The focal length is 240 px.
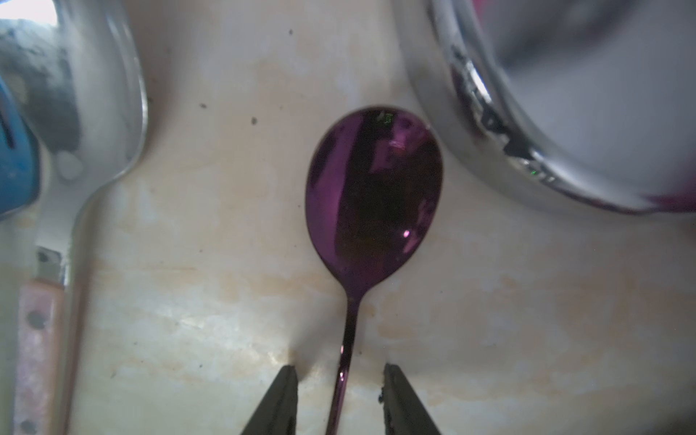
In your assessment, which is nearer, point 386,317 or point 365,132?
point 365,132

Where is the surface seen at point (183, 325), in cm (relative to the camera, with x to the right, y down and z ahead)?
(-6.0, 3.6, 9.2)

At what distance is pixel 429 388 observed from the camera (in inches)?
3.88

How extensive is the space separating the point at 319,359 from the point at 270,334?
0.069 feet

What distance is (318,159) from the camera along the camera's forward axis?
74mm

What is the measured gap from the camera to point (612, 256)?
0.086 metres

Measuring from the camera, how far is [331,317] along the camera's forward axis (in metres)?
0.092

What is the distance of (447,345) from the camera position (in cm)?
9.5

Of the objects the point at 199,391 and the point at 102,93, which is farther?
the point at 199,391

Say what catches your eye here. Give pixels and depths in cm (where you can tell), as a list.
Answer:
- glossy dark-purple metal spoon (372, 189)
- beige marbled worktop (225, 301): 8.9 cm

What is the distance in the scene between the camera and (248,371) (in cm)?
9.5

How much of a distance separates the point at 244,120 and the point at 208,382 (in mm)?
93

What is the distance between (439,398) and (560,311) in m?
0.056

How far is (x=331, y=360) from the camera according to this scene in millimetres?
95

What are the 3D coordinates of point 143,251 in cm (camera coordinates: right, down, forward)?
(-6.9, 0.9, 8.4)

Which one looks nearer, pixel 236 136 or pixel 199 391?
pixel 236 136

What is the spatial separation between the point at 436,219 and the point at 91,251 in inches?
4.75

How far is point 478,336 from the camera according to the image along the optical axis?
94 millimetres
